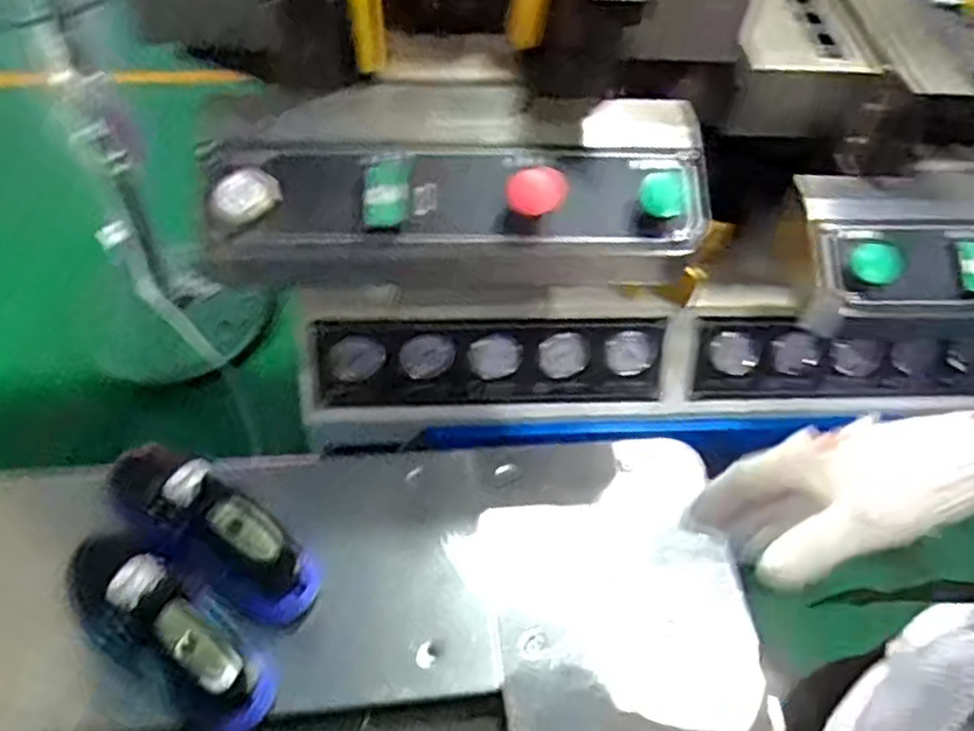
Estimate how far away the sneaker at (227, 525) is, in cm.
64.6
